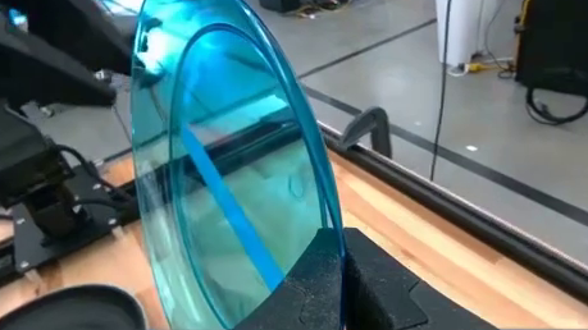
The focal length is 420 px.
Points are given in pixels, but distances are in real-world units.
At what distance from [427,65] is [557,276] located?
109.26 inches

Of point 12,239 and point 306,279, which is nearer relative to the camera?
point 306,279

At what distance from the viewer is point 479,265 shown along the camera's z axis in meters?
0.400

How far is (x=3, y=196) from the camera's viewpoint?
46.2 centimetres

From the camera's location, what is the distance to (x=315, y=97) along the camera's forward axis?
2823 mm

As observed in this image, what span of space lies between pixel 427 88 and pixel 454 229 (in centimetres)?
237.2

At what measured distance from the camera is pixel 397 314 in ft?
0.205

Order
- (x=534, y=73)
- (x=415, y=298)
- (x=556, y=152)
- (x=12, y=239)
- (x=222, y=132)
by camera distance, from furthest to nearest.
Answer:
(x=534, y=73), (x=556, y=152), (x=12, y=239), (x=222, y=132), (x=415, y=298)

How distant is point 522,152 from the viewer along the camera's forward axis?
1922 mm

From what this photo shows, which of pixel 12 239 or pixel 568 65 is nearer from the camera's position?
pixel 12 239

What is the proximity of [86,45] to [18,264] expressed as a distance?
40.2 centimetres

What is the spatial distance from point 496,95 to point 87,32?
258.4 centimetres

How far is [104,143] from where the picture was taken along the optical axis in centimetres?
278.3

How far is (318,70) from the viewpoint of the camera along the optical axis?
3223 mm

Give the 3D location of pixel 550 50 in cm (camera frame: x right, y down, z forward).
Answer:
(132.7, -59.3, 212.0)

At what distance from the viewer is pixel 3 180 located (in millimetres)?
449

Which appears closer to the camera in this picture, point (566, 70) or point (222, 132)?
point (222, 132)

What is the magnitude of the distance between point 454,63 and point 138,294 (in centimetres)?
285.8

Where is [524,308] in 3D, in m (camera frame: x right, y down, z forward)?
(0.201, 0.125, 0.353)

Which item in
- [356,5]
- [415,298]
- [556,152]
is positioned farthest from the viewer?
[356,5]

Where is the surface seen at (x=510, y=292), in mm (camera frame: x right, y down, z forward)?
(197, 116, 370)

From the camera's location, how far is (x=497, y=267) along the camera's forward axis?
394 mm

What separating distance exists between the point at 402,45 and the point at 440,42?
469mm
